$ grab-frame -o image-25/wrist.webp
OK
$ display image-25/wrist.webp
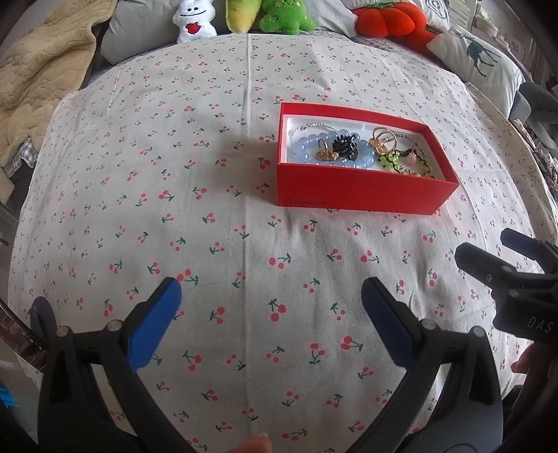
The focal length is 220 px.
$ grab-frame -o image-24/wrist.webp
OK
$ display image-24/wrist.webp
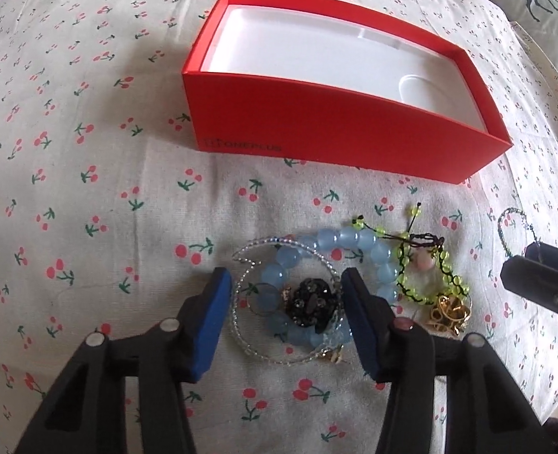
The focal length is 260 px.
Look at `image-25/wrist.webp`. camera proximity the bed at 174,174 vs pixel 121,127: the bed at 174,174
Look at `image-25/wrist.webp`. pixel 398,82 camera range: 32.0 cm
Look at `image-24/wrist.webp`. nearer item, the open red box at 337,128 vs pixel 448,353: pixel 448,353
